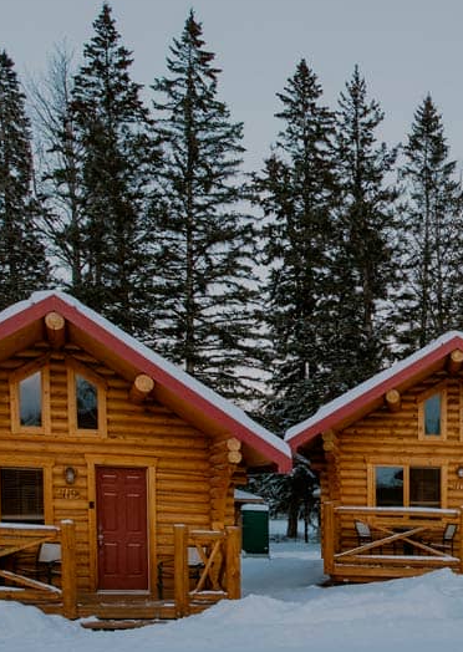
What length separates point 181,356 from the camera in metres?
27.9

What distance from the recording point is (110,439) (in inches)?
539

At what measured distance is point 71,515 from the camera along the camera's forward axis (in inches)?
534

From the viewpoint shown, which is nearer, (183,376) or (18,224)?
(183,376)

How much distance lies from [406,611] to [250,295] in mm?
17817

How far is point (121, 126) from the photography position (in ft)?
95.4

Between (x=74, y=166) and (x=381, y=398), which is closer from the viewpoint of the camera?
(x=381, y=398)

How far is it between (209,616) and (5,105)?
71.7 ft

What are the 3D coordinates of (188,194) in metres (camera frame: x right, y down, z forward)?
(-1.56, -4.76, 28.96)

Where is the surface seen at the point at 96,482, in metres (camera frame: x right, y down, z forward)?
(-2.25, 2.60, 13.70)

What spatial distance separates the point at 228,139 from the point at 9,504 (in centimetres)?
1923

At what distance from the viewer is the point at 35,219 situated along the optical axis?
27.1 m

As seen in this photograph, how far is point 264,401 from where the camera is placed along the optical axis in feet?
96.8

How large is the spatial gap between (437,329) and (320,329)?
442 cm

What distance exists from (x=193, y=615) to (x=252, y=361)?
17.6 m

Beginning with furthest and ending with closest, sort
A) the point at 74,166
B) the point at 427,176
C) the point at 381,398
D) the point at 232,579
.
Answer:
1. the point at 427,176
2. the point at 74,166
3. the point at 381,398
4. the point at 232,579

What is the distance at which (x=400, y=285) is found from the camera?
1194 inches

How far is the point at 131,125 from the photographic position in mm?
29595

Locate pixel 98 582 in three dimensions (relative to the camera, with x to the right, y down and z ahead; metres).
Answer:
(-2.16, 4.21, 13.56)

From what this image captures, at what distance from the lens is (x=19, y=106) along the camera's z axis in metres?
28.5

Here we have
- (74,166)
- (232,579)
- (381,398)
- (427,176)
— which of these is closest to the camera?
(232,579)

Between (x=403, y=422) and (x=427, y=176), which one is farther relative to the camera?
(x=427, y=176)

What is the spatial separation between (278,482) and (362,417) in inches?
542
